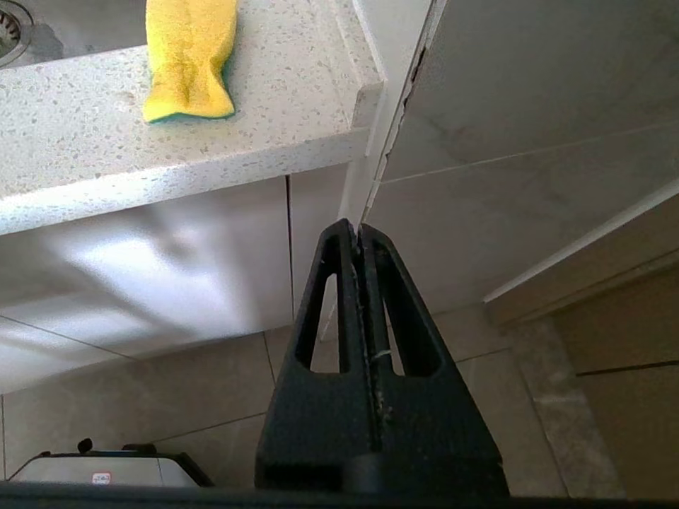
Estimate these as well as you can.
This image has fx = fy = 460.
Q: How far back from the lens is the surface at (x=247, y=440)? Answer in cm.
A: It's roughly 108.4 centimeters from the lens.
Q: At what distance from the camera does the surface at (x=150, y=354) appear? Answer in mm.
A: It's about 1107 millimeters away.
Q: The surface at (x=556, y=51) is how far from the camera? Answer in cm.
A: Depth: 25.7 centimeters.
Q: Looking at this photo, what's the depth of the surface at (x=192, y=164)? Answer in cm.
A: Approximately 29.4 centimeters.
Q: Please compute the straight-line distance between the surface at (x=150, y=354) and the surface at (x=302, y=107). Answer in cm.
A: approx 98.0 centimeters
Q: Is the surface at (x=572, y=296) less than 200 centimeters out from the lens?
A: Yes
